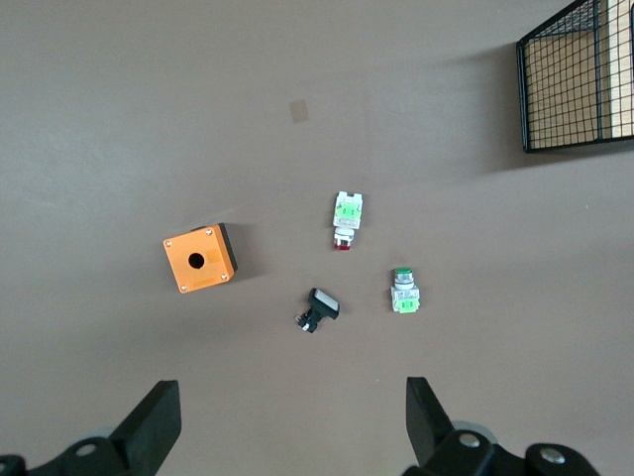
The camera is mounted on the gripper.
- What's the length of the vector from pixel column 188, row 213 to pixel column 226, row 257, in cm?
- ~9.9cm
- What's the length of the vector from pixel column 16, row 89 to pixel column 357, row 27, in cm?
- ~48.7cm
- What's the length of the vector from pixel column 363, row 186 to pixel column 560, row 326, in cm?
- ~38.9cm
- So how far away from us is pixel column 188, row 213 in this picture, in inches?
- 22.4in, roughly.
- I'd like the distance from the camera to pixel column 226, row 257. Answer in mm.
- About 532mm.
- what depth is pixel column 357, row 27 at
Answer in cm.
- Looks like 53.2cm.
